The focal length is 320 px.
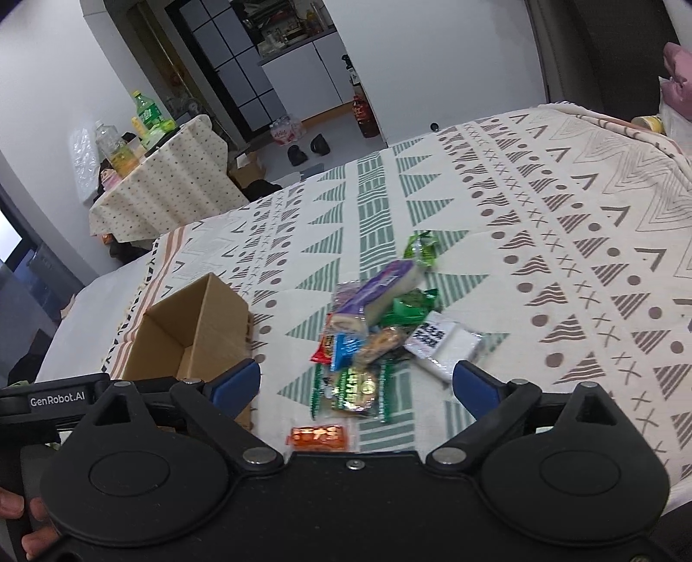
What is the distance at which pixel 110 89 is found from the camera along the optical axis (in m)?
1.17

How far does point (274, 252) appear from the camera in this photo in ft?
1.82

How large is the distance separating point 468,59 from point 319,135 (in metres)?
1.14

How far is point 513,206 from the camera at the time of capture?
0.39 m

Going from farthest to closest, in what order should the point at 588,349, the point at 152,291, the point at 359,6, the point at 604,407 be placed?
the point at 359,6 > the point at 152,291 > the point at 588,349 > the point at 604,407

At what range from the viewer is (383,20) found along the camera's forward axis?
42.48 inches

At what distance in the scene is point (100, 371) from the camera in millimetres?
561

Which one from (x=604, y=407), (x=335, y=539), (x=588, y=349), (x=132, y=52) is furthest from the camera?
(x=132, y=52)

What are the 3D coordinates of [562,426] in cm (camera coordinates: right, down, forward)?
(5.0, 3.4, 6.0)

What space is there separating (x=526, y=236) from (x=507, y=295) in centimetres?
9.3

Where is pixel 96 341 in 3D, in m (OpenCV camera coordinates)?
(-0.721, 0.160, 0.678)

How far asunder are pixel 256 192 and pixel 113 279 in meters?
0.95

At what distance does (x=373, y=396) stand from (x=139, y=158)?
1.09 meters

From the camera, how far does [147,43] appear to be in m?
2.07

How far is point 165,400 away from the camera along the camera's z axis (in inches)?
3.01

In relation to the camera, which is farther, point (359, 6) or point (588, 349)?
point (359, 6)

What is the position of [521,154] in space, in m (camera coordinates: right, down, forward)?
(0.275, -0.213, 0.449)

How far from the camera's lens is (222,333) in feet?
1.14

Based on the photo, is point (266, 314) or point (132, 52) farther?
point (132, 52)

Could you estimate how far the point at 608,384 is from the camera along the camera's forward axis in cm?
19.4

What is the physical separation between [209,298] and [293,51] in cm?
259.5

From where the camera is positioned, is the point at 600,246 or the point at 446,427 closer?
the point at 446,427

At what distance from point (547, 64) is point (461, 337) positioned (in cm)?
158.7
